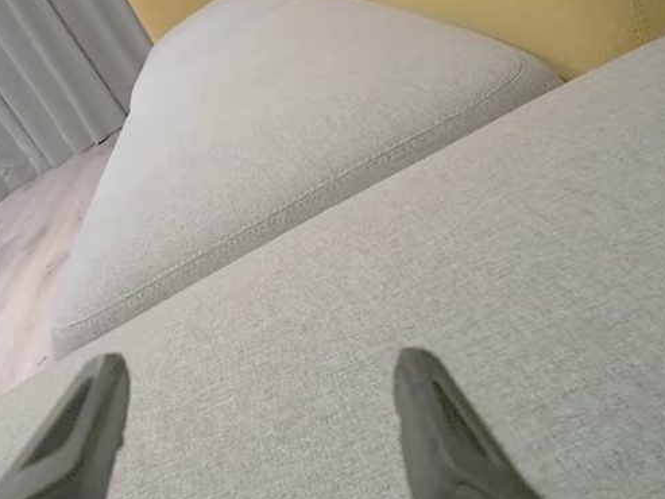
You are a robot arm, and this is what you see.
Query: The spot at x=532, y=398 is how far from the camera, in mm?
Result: 226 millimetres
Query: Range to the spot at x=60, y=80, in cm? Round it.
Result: 353 centimetres
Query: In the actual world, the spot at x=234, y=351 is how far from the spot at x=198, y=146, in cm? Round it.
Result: 49 centimetres
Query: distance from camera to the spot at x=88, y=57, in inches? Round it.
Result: 139 inches
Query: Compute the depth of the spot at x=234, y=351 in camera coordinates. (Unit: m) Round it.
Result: 0.33 metres
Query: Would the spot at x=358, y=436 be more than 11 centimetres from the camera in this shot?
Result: Yes
